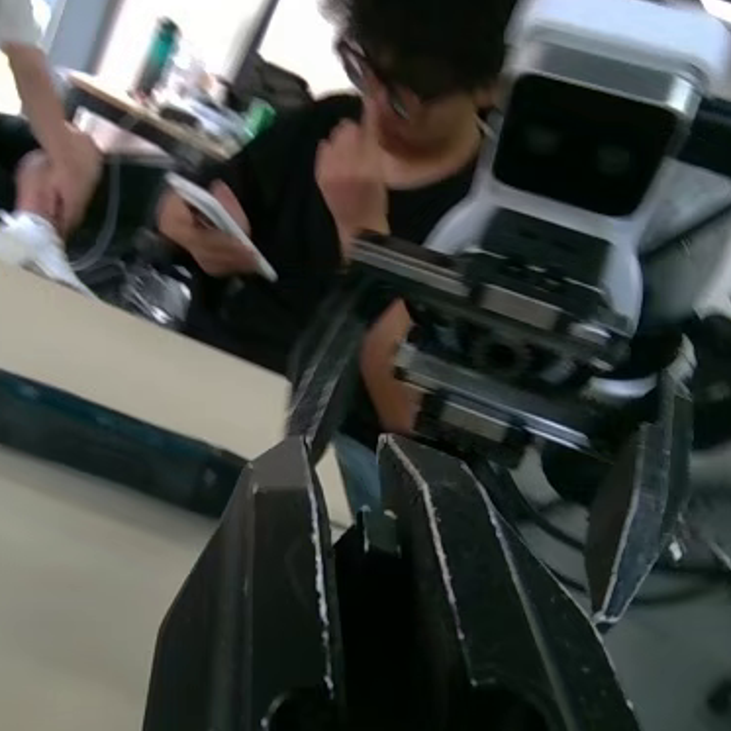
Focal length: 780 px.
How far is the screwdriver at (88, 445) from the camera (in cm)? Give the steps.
Physical span ≈ 3.6 cm
Edges: (79, 471), (102, 407)
Apparent span = √((102 − 79)² + (471 − 407)²) = 68 px
Depth = focal length × physical span ÷ apparent span = 780 × 3.6 ÷ 68 = 41.3 cm
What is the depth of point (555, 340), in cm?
19.3
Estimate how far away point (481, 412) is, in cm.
21.3
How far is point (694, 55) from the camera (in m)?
0.162
